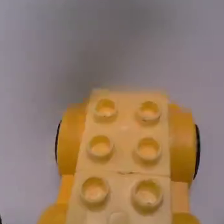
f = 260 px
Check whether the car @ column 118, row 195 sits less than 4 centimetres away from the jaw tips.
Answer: Yes.
